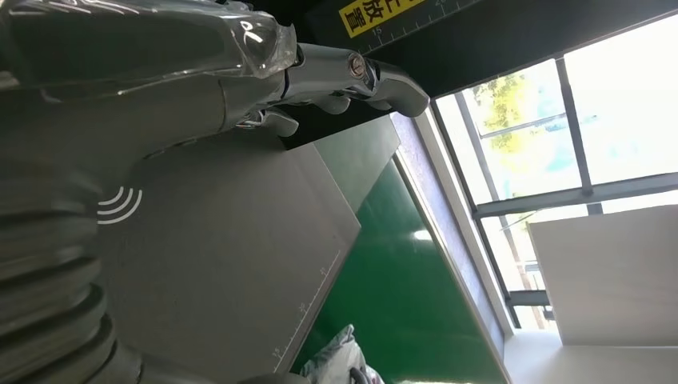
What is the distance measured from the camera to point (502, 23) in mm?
169

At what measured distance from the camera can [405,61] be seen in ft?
0.65
